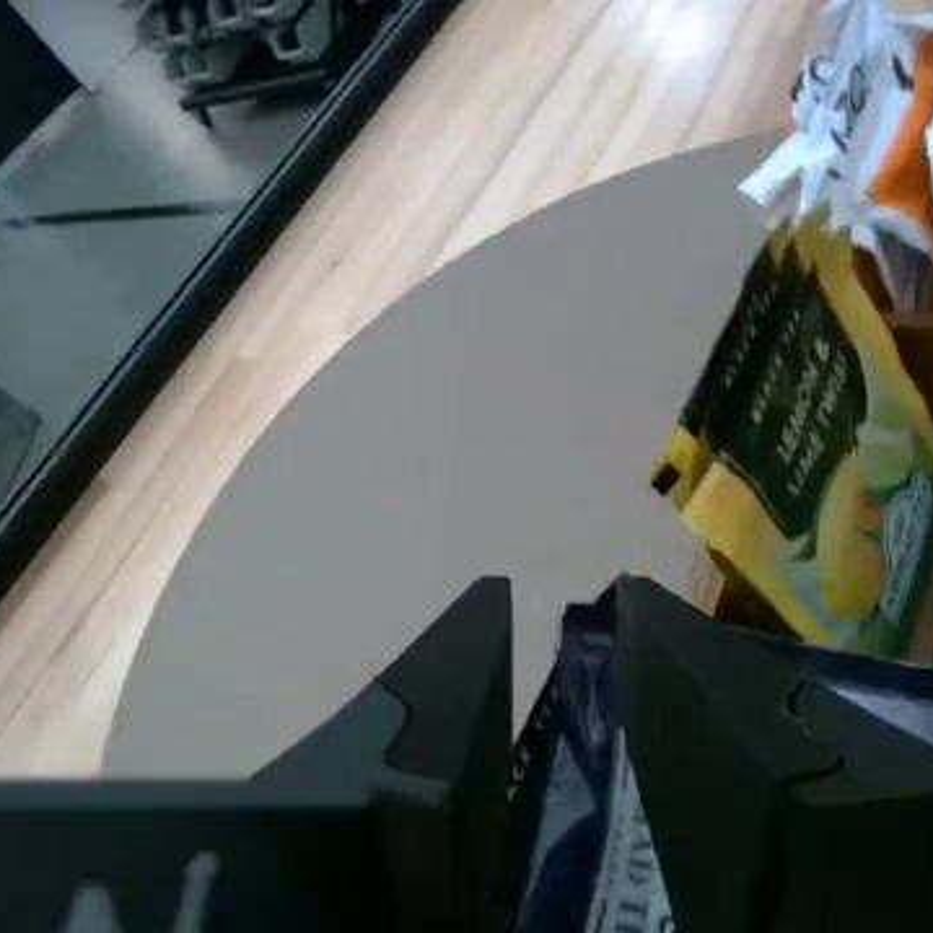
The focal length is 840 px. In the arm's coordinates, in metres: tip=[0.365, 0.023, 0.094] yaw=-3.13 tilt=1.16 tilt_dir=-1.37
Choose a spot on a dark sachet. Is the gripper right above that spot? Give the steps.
Dark sachet: pixel (579, 739)
Where the gripper would land: (600, 667)
Error right in the picture ~ -0.005 m
Error up in the picture ~ -0.009 m
Picture right, in the arm's axes = (cos(yaw), sin(yaw)) = (cos(-3.13), sin(-3.13)) = (-1.000, -0.012)
Picture up, in the arm's axes = (-sin(yaw), cos(yaw)) = (0.012, -1.000)
Move = error right * picture right + error up * picture up = -0.005 * (-1.000, -0.012) + (-0.009) * (0.012, -1.000) = (0.005, 0.009) m
Target = tip + move = (0.365, 0.023) + (0.005, 0.009) = (0.370, 0.032) m
Distance to move = sqrt(0.005**2 + 0.009**2) = 0.010 m
Lined up (within 0.02 m)? 0.010 < 0.02, so yes
